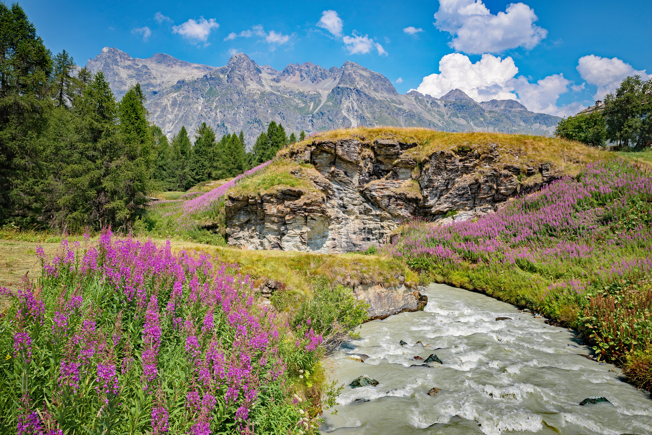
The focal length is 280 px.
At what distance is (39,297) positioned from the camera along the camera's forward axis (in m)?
3.39

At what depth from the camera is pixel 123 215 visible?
16203 mm

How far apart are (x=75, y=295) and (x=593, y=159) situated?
81.5ft

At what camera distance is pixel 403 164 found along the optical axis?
21.3m

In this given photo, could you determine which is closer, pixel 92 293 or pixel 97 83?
pixel 92 293

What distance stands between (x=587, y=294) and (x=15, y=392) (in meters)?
12.3

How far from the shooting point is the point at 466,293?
40.1 feet

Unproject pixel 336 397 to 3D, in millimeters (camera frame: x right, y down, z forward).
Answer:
(205, 3454, 5285)

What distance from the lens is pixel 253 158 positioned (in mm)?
65688

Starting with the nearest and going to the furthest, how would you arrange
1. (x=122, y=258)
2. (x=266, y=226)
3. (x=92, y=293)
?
(x=92, y=293) → (x=122, y=258) → (x=266, y=226)

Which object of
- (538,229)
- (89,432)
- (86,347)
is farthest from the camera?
(538,229)

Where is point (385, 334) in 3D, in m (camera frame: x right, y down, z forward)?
(1.76, 3.48, 8.16)

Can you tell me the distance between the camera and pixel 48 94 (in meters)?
17.4

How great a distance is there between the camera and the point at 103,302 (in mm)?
3967

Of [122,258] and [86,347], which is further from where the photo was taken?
[122,258]

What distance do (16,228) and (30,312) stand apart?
45.7 feet

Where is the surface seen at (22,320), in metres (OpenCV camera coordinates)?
(-3.04, 1.03, 2.76)

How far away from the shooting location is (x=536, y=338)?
7.76 meters

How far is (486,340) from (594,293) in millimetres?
3885

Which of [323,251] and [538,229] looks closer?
[538,229]

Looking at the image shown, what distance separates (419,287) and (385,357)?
6302 mm

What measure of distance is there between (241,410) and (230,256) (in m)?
6.42

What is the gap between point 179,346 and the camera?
354 centimetres
